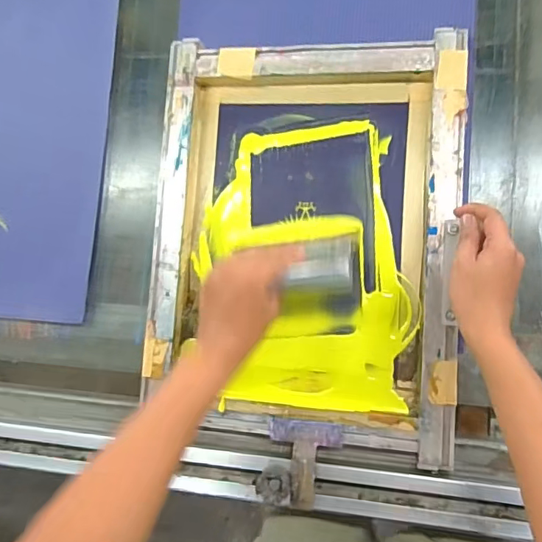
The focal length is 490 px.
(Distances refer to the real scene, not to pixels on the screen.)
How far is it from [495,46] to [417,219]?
0.23m

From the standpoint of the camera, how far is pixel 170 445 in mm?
436

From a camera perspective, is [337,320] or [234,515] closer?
[337,320]

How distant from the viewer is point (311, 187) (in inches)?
24.35

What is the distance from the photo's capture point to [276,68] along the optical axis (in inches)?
24.29

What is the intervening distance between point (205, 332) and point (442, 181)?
0.32 m

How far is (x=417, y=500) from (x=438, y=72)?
498 mm

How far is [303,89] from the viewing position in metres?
0.62

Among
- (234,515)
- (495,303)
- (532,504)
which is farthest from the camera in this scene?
(234,515)

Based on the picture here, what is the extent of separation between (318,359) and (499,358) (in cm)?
23.1

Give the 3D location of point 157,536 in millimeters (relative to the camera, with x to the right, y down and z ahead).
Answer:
(-333, 784, 1497)

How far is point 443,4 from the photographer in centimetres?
60.6

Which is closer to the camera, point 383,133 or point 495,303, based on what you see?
point 495,303

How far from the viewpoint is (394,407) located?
566 millimetres

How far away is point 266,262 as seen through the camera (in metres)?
0.49

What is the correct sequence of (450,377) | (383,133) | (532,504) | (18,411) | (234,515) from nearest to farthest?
1. (532,504)
2. (450,377)
3. (383,133)
4. (18,411)
5. (234,515)

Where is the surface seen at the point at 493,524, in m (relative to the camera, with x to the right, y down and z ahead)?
(0.244, 0.278, 0.530)

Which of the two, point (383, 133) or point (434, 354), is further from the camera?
point (383, 133)

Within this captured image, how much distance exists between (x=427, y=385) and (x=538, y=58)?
427 millimetres

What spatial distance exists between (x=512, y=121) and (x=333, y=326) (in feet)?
1.08

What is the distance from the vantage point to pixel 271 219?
24.79 inches

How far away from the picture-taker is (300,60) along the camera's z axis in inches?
23.94

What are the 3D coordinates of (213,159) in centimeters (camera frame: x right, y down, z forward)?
(-7.5, -15.0, 66.2)
